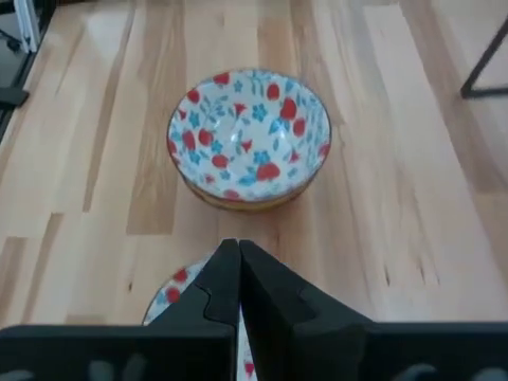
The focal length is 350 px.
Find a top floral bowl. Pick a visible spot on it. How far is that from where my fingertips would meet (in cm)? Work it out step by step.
Where the fingertips would meet: pixel (239, 252), depth ≈ 10.9 cm
Top floral bowl: pixel (249, 130), depth ≈ 30.4 cm
Forward = object depth - fingertip depth = 30.4 - 10.9 = 19.5 cm
Right of the fingertips ≈ 2.8 cm
Down from the fingertips ≈ -7.4 cm
Distance = sqrt(forward^2 + right^2 + down^2) = sqrt(19.5^2 + 2.8^2 + (-7.4)^2) = 21.0 cm
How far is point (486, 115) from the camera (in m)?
0.33
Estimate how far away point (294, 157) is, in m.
0.28
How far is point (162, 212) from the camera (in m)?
0.34
